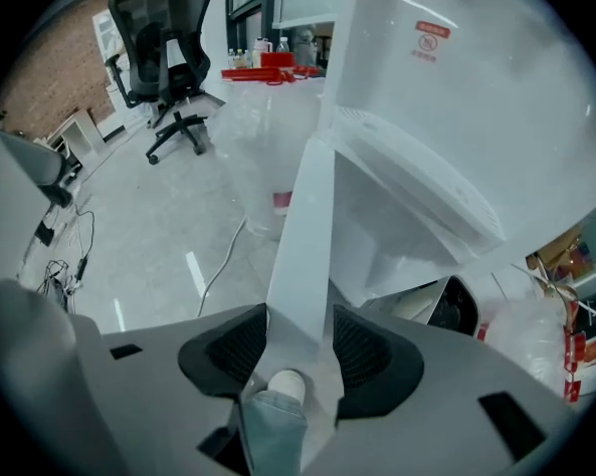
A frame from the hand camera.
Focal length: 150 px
In this image, the depth of the surface at (x=207, y=232) is roughly 557 mm.
In this image, the depth of the surface at (x=245, y=176) is roughly 310 mm.
In this image, the depth of the surface at (x=292, y=108) is roughly 219 mm.
In this image, the depth of the surface at (x=232, y=188) is roughly 673 mm.
In this image, the depth of the surface at (x=255, y=239) is roughly 554 mm.
In this image, the depth of the surface at (x=225, y=243) is roughly 540 mm.
